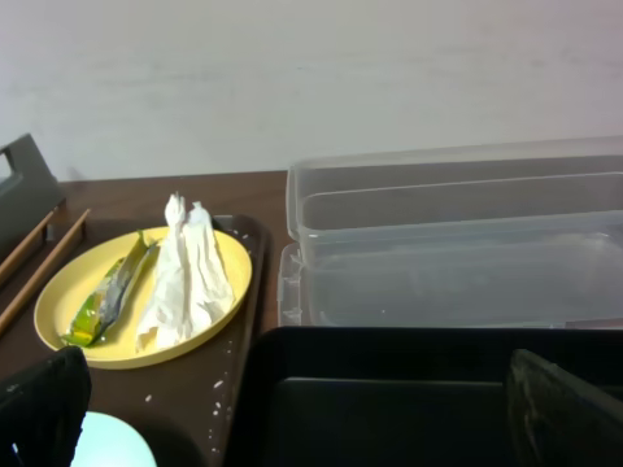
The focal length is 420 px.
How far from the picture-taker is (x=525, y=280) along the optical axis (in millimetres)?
333

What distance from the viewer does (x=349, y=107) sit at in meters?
0.558

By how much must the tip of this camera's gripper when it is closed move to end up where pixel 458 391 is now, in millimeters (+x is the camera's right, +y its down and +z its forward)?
(99, 66, 179)

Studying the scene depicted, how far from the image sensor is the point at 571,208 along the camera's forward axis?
40.0 cm

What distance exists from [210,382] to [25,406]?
0.232 metres

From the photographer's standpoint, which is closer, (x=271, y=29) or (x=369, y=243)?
(x=369, y=243)

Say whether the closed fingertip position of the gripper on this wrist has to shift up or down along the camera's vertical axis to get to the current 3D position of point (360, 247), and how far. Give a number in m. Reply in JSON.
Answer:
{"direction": "up", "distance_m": 0.026}

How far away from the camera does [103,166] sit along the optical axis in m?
0.604

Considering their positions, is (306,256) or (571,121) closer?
(306,256)

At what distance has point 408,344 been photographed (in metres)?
0.267

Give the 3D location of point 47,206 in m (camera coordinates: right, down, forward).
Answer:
(-0.345, -0.035, 0.530)

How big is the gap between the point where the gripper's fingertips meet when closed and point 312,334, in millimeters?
175

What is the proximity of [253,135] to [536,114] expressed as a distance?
0.372 metres

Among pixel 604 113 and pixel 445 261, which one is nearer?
pixel 445 261

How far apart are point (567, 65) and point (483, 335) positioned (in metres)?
0.431

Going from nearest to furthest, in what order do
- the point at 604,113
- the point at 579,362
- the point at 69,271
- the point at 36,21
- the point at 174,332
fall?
the point at 579,362 → the point at 174,332 → the point at 69,271 → the point at 36,21 → the point at 604,113

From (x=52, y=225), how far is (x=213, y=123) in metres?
0.240

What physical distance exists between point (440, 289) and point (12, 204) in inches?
18.83

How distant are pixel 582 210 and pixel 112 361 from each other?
16.67 inches

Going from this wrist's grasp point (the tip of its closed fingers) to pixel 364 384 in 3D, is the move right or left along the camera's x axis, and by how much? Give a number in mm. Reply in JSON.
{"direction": "right", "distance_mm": 39}

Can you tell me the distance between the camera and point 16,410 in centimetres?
7.0

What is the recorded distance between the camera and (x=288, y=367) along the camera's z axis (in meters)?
0.280

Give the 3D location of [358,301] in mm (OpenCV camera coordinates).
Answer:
(34, 49, 308)

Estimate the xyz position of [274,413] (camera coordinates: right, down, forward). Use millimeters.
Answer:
(-24, 114, 266)

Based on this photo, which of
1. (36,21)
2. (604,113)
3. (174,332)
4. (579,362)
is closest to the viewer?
(579,362)

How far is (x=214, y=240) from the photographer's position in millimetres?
406

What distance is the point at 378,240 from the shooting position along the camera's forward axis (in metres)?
0.272
